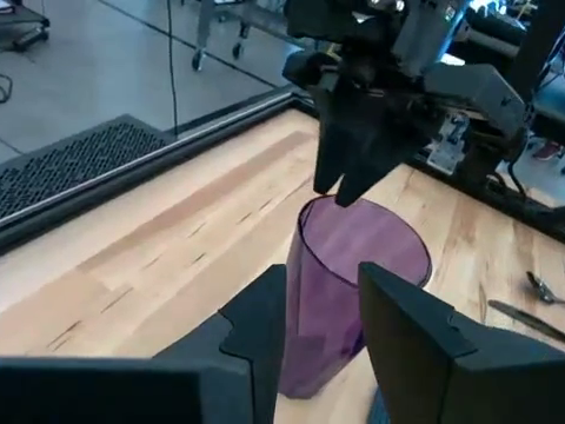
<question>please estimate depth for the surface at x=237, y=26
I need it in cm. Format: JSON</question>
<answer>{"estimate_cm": 375.3}</answer>
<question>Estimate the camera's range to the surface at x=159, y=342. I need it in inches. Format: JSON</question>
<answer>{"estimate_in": 12.7}</answer>
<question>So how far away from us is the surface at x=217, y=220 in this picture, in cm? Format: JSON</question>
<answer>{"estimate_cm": 45.7}</answer>
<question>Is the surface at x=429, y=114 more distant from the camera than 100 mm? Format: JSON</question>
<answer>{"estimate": true}</answer>
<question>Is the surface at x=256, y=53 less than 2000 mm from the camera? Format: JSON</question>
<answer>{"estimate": false}</answer>
